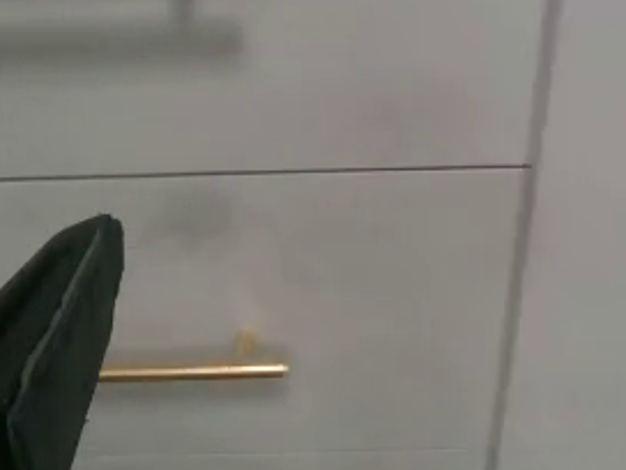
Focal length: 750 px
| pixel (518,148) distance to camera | 358 mm |
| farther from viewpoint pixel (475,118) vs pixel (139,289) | pixel (139,289) |
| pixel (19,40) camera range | 328 mm |
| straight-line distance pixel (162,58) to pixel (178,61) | 7 mm |
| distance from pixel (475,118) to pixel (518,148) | 28 mm |
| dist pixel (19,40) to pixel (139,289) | 150 mm |
